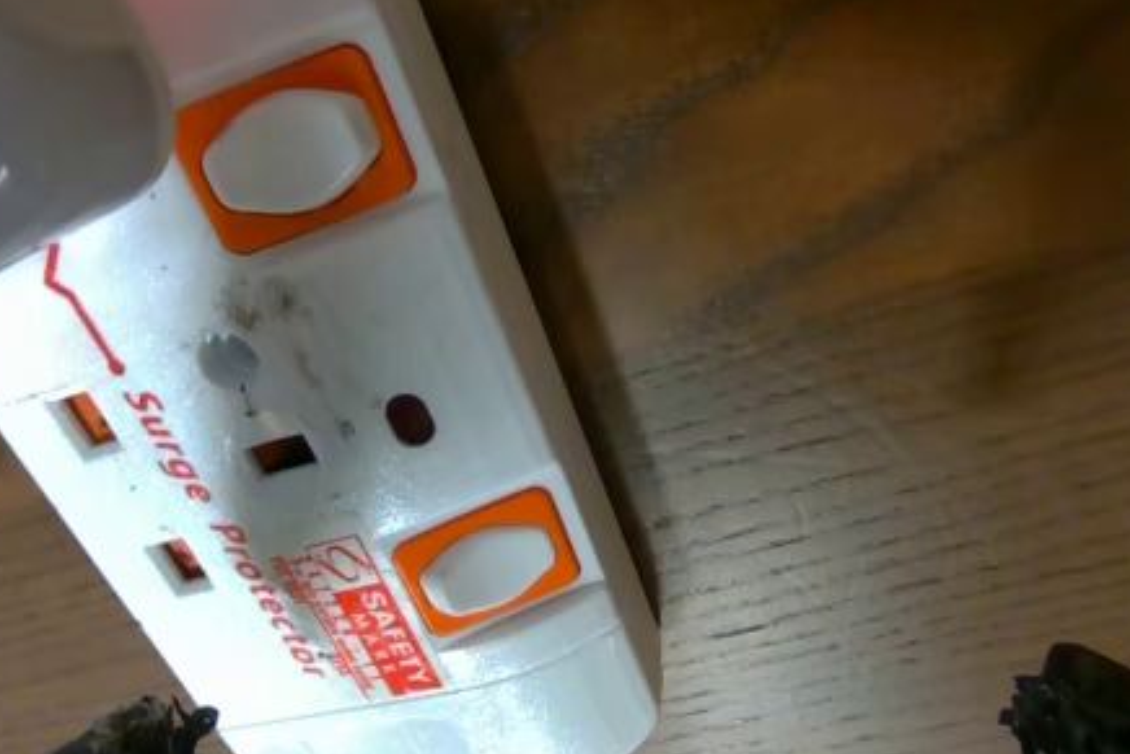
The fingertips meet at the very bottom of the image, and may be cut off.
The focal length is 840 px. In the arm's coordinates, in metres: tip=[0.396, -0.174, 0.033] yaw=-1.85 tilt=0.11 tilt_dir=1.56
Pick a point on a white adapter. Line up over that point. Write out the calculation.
White adapter: pixel (257, 371)
Going straight down, the gripper lands at: (592, 621)
Offset right in the picture ≈ -0.038 m
Offset up in the picture ≈ 0.037 m
Picture right, in the arm's axes = (cos(yaw), sin(yaw)) = (cos(-1.85), sin(-1.85)) = (-0.276, -0.961)
Picture up, in the arm's axes = (-sin(yaw), cos(yaw)) = (0.961, -0.276)
Move = offset right × picture right + offset up × picture up = -0.038 × (-0.276, -0.961) + 0.037 × (0.961, -0.276) = (0.046, 0.026) m
Goal = tip + move = (0.396, -0.174) + (0.046, 0.026) = (0.442, -0.148) m
Distance to move = √(0.046² + 0.026²) = 0.053 m
Already lined up (within 0.02 m)? 0.053 ≥ 0.02, so no
